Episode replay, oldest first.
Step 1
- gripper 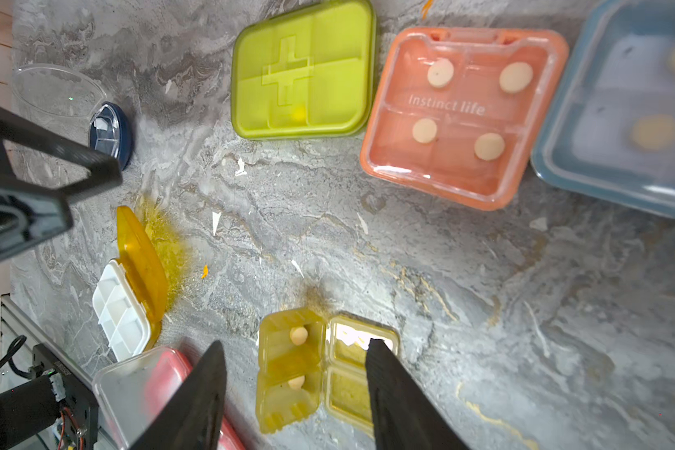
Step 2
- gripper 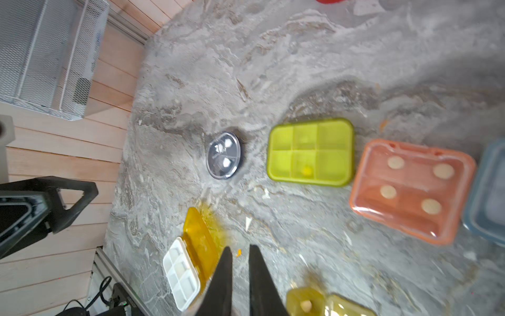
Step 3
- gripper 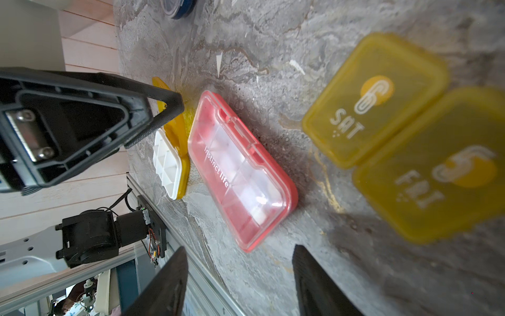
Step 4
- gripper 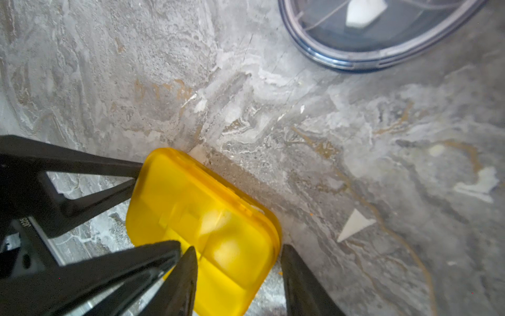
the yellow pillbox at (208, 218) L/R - Left
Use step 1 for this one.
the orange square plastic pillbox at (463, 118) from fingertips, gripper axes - Right by 7.2 cm, then up by 6.3 cm, then forward by 6.4 cm
